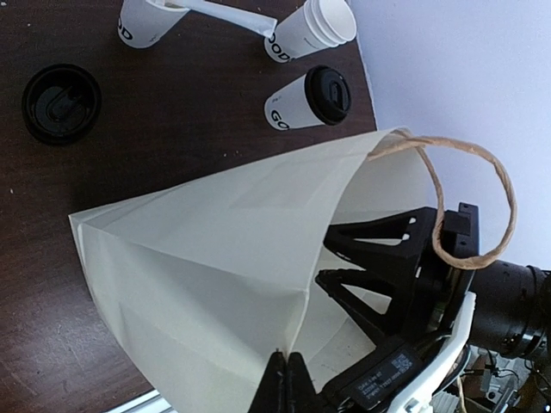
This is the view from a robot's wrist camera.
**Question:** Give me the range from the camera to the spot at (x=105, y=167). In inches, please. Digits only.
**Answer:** 11.3

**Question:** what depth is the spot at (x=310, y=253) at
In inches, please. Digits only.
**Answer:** 3.8

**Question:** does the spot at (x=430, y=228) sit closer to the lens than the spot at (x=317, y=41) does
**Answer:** Yes

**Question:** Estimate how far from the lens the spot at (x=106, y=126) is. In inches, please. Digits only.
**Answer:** 11.2

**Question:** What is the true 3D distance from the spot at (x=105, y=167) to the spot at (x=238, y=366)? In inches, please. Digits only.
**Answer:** 11.1

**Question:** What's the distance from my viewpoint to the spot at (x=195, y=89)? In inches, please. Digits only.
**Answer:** 14.3

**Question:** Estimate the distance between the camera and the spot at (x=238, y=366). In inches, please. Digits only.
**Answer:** 4.3

